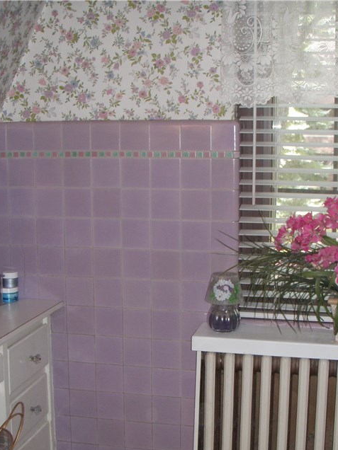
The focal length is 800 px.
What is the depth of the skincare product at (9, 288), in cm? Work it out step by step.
Edge pixels: (9, 270), (9, 303)
Actual span ≈ 12.4 cm
Apparent span = 303 − 270 = 33 px
Distance = focal length × actual span / apparent span = 800 × 12.4 / 33 = 300.6 cm
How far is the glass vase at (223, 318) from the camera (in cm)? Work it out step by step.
Edge pixels: (207, 318), (240, 318)
Actual span ≈ 11.5 cm
Apparent span = 240 − 207 = 33 px
Distance = focal length × actual span / apparent span = 800 × 11.5 / 33 = 278.8 cm
